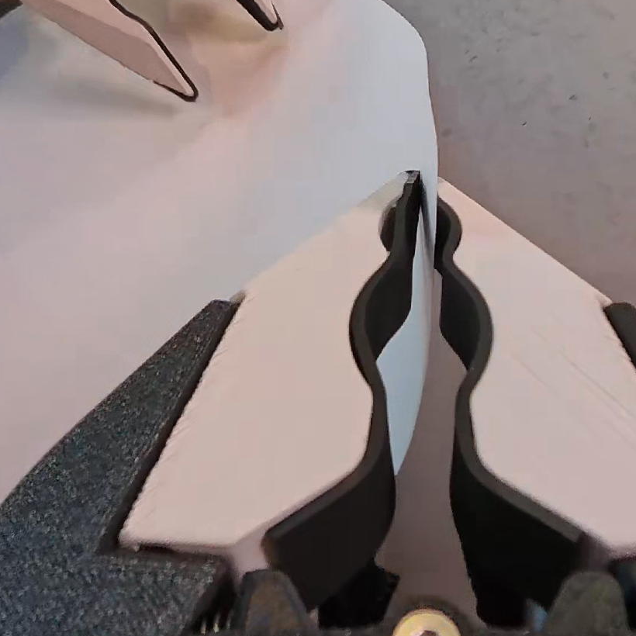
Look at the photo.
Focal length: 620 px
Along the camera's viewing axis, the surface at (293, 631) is 6.1 cm out.
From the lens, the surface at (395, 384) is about 19.0 cm away.
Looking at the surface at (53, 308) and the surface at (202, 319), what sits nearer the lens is the surface at (202, 319).
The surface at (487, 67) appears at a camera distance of 20.8 cm.
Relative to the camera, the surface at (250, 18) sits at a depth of 25.1 cm.
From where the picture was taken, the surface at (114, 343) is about 22.8 cm away.
